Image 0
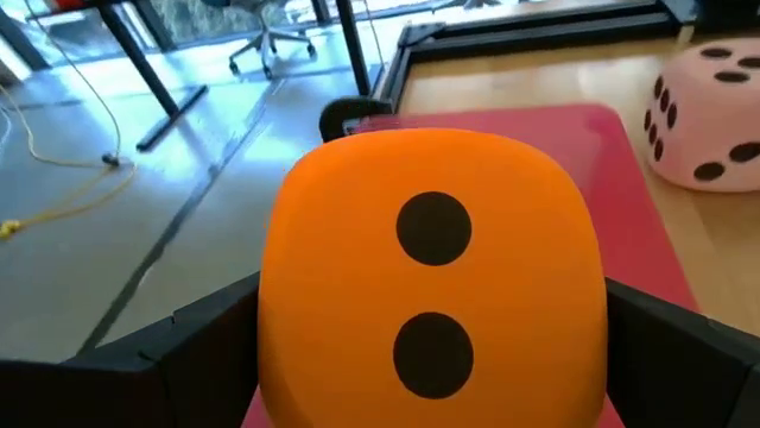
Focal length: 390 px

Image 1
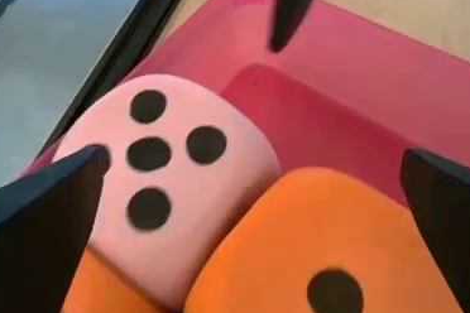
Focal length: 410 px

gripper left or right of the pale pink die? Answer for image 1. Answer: right
